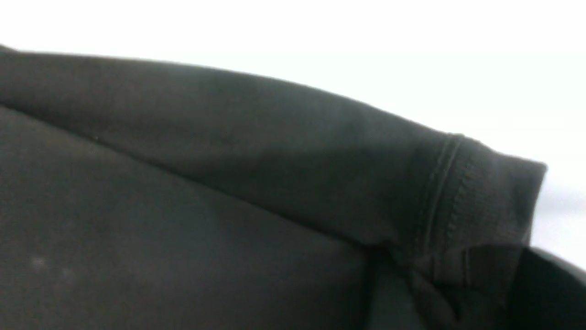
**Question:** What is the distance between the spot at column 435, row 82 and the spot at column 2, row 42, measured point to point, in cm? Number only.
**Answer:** 13.9

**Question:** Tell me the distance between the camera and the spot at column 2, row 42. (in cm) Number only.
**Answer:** 13.7

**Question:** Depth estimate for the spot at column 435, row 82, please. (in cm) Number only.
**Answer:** 12.0

